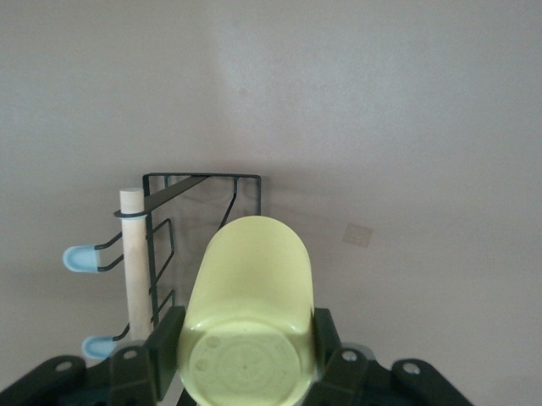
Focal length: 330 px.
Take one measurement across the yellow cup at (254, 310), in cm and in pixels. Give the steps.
Real size ≈ 5.3 cm
Endpoints: (187, 310), (312, 310)
Size in the image = 312 - 187 = 125 px
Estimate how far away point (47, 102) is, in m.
0.360
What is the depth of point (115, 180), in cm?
37.5
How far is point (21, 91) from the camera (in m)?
0.359
